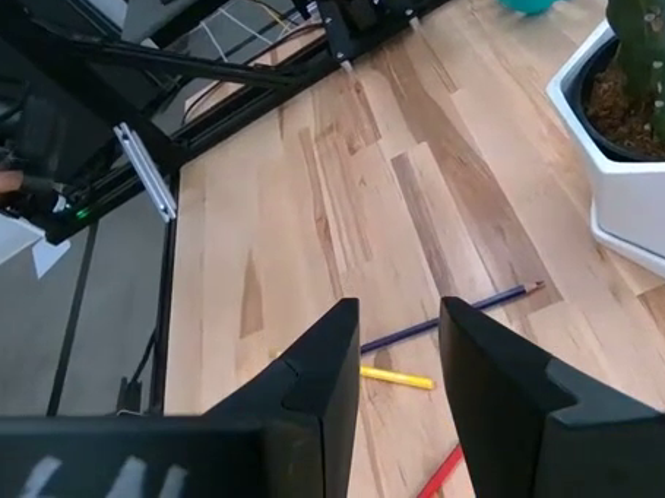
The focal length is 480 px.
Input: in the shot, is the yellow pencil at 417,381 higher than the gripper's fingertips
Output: no
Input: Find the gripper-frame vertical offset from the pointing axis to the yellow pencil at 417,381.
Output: down: 18.3 centimeters
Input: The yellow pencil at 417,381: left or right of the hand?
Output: right
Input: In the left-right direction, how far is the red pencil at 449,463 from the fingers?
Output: right: 5.3 centimeters
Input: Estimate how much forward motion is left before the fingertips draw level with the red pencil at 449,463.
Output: approx. 15.9 centimeters
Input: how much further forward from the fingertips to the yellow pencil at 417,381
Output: approx. 21.3 centimeters
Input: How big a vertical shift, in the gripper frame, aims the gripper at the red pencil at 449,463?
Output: down: 21.2 centimeters
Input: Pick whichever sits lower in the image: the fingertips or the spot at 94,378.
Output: the spot at 94,378
